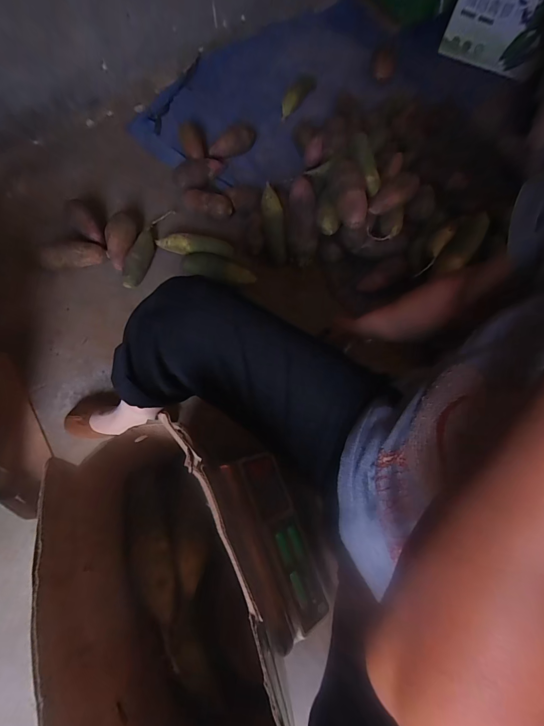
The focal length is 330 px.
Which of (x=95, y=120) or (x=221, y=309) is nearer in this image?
(x=221, y=309)

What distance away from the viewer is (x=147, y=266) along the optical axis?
896 millimetres

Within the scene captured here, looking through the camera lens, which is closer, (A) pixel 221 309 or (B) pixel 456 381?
(B) pixel 456 381

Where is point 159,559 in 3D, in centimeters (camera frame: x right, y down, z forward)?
(-15.2, 26.5, 42.5)

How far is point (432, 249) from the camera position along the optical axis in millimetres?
827

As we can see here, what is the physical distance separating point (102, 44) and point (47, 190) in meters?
0.48

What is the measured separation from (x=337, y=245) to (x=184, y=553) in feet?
2.58

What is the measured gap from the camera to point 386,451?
301 millimetres

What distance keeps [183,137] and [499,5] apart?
121.2 centimetres

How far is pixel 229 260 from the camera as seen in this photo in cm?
89.4

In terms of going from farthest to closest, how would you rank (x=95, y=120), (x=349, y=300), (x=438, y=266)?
(x=95, y=120) → (x=349, y=300) → (x=438, y=266)

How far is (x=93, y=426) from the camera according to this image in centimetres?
68.3

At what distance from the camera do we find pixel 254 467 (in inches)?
26.22

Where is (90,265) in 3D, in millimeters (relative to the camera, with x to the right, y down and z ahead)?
(-504, -268, 903)

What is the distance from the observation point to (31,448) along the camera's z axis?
0.70 m

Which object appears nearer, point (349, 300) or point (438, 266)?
point (438, 266)

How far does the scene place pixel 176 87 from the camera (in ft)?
3.93

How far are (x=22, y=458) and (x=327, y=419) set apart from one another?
698mm

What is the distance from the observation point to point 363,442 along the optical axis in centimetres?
36.5

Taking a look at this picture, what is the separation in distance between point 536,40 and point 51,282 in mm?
1777

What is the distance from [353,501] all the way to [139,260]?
2.671 ft

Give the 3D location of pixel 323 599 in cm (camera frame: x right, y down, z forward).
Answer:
(9.7, 44.5, 60.1)

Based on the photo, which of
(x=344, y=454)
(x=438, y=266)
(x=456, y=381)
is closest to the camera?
(x=456, y=381)
